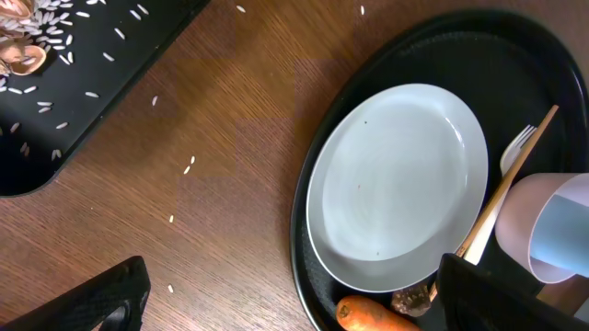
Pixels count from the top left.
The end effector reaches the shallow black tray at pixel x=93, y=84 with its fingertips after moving 4.9 inches left, 1.5 inches up and 4.6 inches forward.
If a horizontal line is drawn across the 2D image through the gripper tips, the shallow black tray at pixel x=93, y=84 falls above it.
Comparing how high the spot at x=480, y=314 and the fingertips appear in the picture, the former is lower.
